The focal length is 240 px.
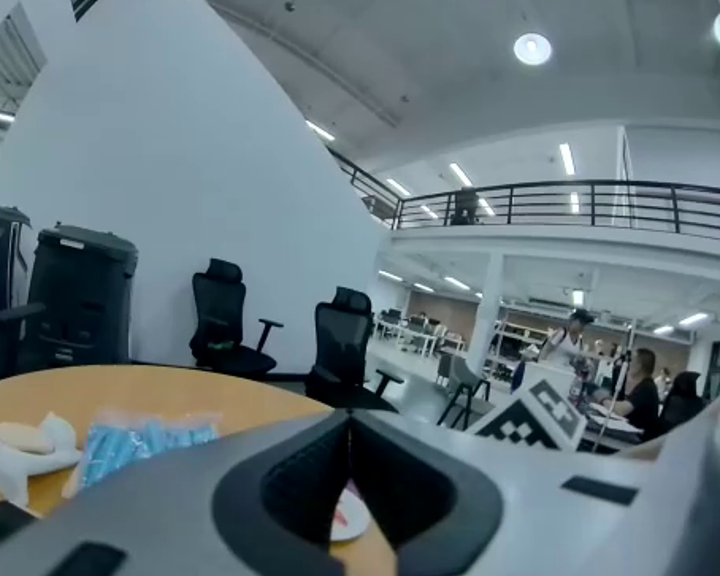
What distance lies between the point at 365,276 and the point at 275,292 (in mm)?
1271

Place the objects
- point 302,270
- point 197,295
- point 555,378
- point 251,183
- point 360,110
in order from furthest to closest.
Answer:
point 360,110
point 302,270
point 251,183
point 197,295
point 555,378

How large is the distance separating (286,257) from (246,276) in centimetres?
43.1

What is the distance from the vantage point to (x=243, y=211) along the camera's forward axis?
6.112 ft

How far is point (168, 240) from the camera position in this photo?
148.5 centimetres

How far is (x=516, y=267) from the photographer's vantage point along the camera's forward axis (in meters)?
3.659

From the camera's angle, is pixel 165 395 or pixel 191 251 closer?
pixel 165 395

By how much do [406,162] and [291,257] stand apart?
4.330 m

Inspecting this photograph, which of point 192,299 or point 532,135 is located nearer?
point 192,299

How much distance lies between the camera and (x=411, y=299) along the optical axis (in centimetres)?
642.7

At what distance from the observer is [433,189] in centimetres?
654.1

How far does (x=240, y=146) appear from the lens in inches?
68.38

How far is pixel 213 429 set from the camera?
37.1 centimetres

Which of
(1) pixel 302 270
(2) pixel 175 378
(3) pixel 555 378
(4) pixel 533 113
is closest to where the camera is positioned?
(2) pixel 175 378

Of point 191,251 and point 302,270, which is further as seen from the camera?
point 302,270

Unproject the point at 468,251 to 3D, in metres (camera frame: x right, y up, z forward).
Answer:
(1.753, 0.593, 3.663)

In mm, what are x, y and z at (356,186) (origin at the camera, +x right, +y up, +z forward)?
(-71, 1969, 4427)

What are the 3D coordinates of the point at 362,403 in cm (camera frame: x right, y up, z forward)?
(1.8, -73.4, 142.0)

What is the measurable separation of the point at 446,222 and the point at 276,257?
3249 mm

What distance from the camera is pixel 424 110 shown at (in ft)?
14.032

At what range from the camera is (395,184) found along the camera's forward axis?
6.706m

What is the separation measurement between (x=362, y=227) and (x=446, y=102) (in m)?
3.511

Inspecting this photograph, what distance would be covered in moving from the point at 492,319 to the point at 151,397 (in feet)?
12.105
